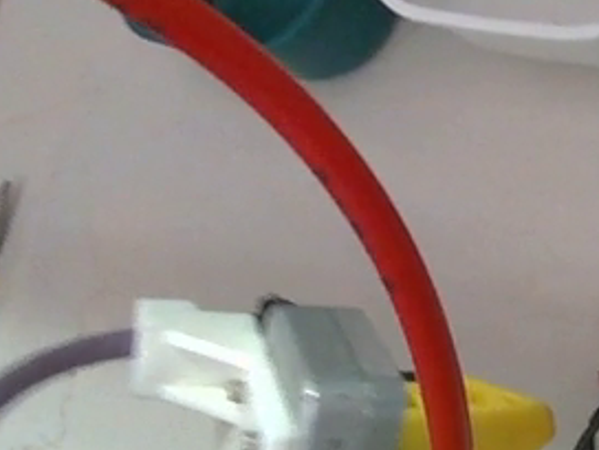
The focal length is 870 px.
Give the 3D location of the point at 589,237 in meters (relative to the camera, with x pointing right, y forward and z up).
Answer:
(0.122, 0.353, -0.005)

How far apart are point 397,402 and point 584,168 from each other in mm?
213

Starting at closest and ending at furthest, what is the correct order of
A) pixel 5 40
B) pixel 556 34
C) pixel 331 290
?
1. pixel 556 34
2. pixel 331 290
3. pixel 5 40

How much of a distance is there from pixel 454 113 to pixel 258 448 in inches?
10.17

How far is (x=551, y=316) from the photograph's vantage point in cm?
35.6

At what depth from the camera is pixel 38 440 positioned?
1.835 feet

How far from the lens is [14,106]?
0.666 metres

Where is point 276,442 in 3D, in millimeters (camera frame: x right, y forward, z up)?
(-4, 182, -45)

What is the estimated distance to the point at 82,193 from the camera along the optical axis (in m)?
0.590

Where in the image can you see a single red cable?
(382, 212)

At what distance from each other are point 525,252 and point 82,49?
1.244 feet

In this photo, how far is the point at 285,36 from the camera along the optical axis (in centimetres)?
40.5

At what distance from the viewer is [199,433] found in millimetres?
473

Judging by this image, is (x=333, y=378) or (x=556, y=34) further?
(x=556, y=34)

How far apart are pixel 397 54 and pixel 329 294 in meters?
0.128

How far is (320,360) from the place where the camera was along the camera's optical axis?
0.189 meters

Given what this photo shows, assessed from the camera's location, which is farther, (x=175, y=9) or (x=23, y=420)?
(x=23, y=420)

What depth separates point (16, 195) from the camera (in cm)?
63.7
